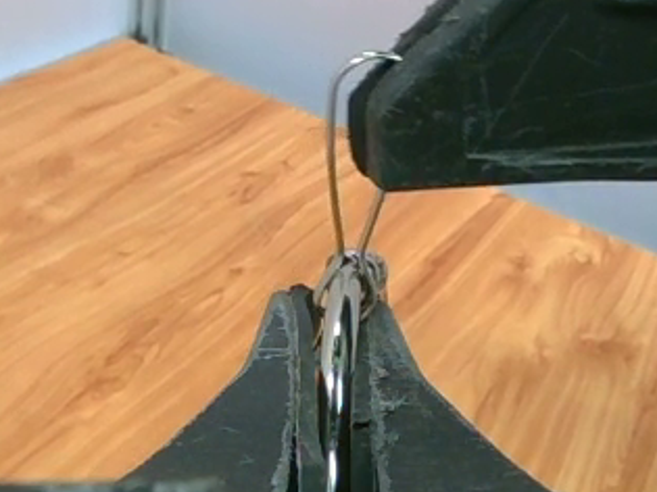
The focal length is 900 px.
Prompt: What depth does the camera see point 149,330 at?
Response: About 59.6 cm

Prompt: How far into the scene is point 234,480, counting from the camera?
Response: About 7.8 cm

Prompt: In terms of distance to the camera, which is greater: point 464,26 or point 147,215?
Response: Point 147,215

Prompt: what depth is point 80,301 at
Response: About 61.0 cm

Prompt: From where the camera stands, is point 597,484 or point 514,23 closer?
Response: Point 514,23

